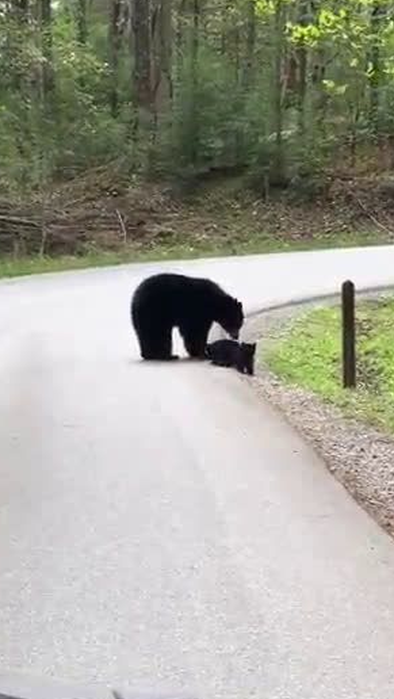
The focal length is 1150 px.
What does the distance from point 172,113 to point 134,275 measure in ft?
40.4

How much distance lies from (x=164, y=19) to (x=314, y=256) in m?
15.5

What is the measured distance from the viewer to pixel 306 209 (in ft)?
109

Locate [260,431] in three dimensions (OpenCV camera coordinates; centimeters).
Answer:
(54, 70, 988)

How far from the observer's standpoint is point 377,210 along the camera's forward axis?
3294cm

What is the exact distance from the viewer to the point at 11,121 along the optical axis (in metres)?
31.2

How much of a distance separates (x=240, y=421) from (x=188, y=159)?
24.0 m

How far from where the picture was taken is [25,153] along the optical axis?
3207 centimetres

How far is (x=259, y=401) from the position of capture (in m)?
11.4

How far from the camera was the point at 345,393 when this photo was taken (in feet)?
42.0

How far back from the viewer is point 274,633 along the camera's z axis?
17.5ft

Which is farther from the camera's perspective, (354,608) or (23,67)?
(23,67)

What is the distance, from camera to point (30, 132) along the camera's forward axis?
32.2 meters

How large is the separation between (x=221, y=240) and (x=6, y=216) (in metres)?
5.76

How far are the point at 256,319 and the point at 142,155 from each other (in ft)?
56.8

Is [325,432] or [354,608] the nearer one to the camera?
[354,608]

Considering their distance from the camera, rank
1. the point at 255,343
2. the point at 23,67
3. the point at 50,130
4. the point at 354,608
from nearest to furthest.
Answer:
the point at 354,608 < the point at 255,343 < the point at 23,67 < the point at 50,130

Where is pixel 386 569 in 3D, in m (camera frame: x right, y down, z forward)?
(1.03, 1.20, 6.30)

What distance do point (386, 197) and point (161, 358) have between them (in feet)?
70.6

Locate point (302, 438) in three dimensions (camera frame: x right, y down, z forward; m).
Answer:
(0.90, 0.76, 9.84)

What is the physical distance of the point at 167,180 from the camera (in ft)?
109

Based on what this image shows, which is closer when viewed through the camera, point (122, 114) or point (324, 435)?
point (324, 435)

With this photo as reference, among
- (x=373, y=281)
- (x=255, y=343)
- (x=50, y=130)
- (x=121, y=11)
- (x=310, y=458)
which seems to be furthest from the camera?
(x=121, y=11)
